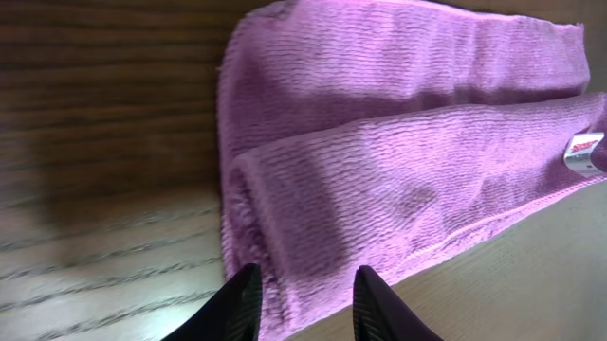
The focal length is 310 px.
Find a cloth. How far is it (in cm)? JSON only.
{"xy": [376, 181], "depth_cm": 12.8}
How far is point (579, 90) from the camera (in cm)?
23.3
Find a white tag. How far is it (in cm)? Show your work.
Pixel: (584, 142)
Edges: (583, 174), (584, 133)
Size in the image = √((584 - 583)² + (174 - 133)²) = 41 px
True size ≈ 2.9 cm
Distance = focal length · true size / size in the image = 310 · 2.9 / 41 = 21.9 cm
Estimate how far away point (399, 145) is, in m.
0.135
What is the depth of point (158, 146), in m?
0.106
